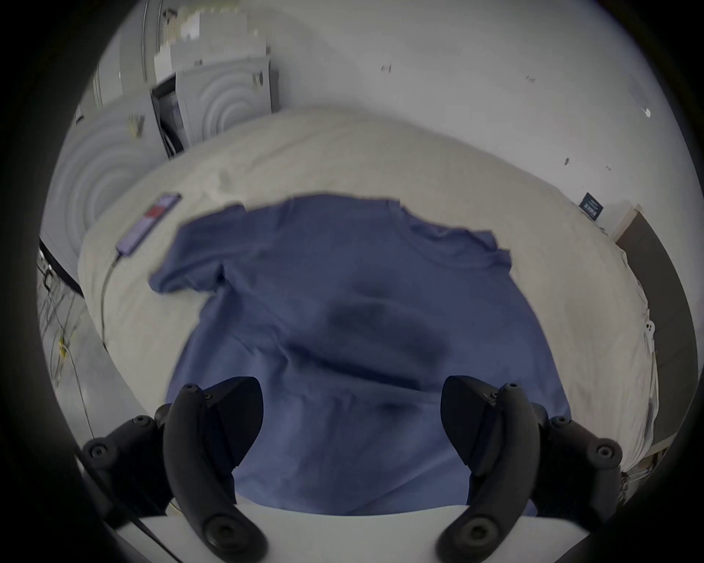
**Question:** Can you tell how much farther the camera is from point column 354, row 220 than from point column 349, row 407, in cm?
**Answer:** 11.5

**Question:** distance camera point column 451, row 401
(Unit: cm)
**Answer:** 8.2

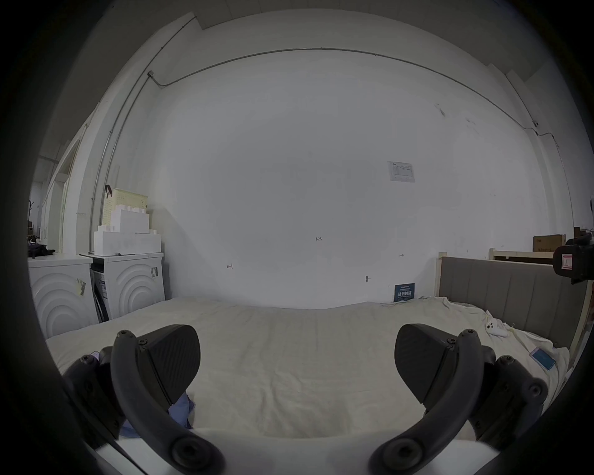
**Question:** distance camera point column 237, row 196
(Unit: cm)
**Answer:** 124.8

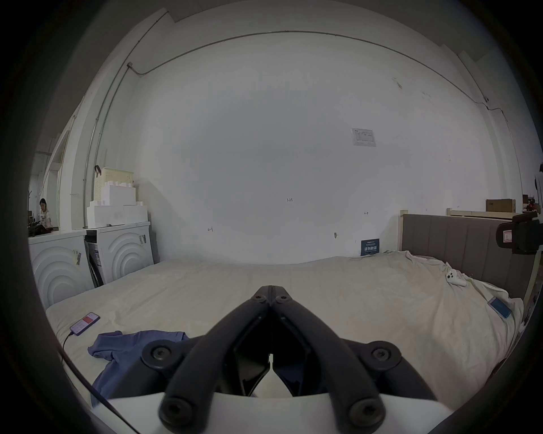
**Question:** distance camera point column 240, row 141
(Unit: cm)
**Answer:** 118.1

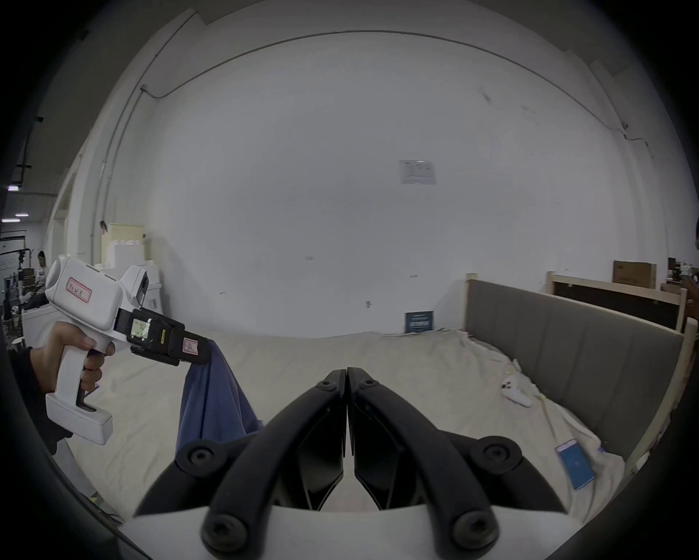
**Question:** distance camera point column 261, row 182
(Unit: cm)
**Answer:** 116.5

